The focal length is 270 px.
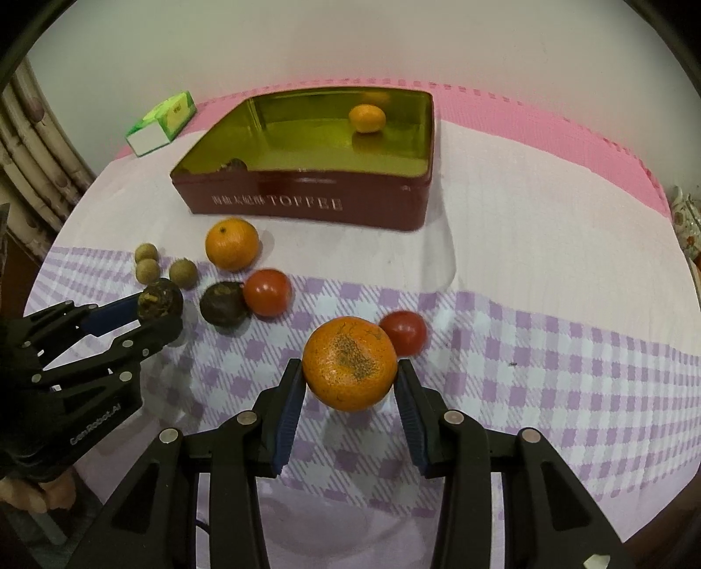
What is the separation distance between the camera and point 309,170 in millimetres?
164

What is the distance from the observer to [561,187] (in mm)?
212

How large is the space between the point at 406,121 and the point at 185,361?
12.95 inches

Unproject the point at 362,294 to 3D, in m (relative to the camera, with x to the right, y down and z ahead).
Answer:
(0.009, -0.002, 0.177)

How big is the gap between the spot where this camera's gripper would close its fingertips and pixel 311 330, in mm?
50

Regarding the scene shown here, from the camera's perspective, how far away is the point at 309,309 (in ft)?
0.578

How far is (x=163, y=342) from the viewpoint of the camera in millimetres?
138

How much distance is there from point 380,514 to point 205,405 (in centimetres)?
12.9

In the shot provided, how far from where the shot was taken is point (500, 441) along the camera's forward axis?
0.067 m

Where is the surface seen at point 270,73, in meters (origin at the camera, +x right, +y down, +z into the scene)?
(-0.150, -0.425, 0.364)

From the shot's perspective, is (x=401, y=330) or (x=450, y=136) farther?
(x=450, y=136)

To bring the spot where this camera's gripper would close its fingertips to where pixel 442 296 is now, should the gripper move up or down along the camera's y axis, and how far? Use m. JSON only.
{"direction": "up", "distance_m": 0.037}

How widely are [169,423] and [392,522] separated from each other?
16.1cm

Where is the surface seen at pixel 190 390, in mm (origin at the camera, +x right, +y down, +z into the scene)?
(-111, 65, 156)

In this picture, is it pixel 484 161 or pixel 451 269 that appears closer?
pixel 451 269

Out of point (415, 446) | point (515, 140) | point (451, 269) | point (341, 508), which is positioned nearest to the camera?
point (415, 446)

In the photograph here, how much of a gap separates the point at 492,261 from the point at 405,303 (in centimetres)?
7.7

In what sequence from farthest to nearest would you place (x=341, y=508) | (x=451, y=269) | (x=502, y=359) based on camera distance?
(x=451, y=269) > (x=502, y=359) > (x=341, y=508)

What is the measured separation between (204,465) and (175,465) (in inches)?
0.48

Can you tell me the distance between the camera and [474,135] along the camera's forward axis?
0.841ft

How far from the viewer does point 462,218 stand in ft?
0.652

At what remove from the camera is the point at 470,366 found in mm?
137

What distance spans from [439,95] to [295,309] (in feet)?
1.269

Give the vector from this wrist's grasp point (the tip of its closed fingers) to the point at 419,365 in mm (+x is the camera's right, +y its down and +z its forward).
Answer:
(40, 3, 23)

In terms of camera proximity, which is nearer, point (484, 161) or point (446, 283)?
point (446, 283)

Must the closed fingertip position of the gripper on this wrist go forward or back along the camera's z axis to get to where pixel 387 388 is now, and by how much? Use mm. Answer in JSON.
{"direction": "back", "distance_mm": 23}

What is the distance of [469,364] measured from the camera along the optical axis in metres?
0.138
